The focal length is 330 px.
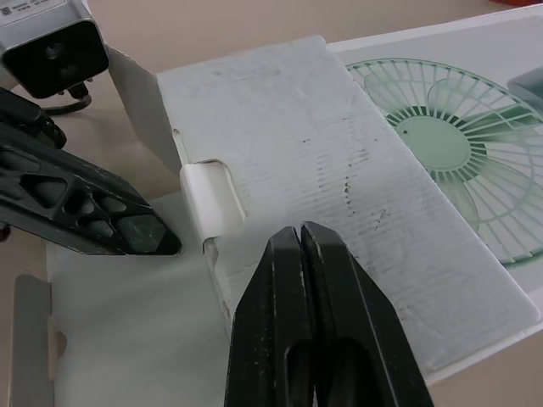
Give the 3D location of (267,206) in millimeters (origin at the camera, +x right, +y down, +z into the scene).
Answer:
(-2, 0, 111)

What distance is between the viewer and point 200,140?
127 mm

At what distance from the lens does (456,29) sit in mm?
181

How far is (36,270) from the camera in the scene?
18.2cm

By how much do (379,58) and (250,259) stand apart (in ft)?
0.405

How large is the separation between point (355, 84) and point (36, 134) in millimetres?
136

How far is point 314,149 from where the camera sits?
12.7 centimetres

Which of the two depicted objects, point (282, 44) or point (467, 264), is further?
point (282, 44)

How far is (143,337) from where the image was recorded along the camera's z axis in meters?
0.163

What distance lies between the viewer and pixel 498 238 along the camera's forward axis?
0.354 ft

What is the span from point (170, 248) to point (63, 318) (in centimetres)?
9.4

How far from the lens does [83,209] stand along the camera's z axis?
0.104 m

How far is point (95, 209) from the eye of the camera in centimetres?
10.5

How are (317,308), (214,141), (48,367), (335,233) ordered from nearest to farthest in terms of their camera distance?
(317,308)
(335,233)
(214,141)
(48,367)

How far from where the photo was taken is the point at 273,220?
0.109 metres

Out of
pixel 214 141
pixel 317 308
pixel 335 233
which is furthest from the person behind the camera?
pixel 214 141

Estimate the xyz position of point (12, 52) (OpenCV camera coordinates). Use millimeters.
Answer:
(-103, -60, 127)

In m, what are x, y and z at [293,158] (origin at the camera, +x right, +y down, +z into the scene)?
(0.007, -0.017, 0.124)

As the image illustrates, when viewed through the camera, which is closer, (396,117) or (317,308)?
(317,308)

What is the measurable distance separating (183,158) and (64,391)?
123mm

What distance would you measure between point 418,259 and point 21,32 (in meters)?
0.169

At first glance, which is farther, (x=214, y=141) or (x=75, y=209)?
(x=214, y=141)

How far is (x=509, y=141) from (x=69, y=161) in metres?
0.165
